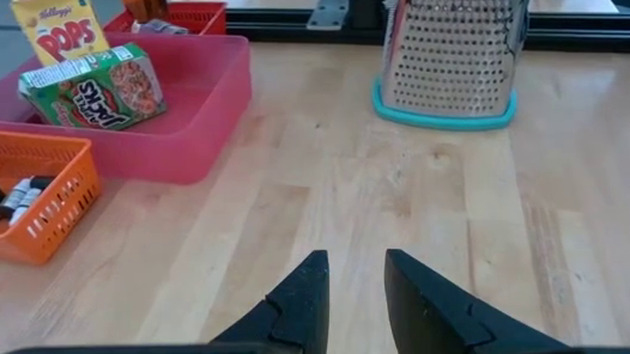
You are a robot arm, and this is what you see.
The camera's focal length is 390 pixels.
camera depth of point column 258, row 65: 54 cm
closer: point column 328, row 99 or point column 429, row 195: point column 429, row 195
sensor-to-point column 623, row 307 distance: 26 cm
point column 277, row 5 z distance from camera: 67 cm
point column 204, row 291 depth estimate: 30 cm
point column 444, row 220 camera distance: 33 cm
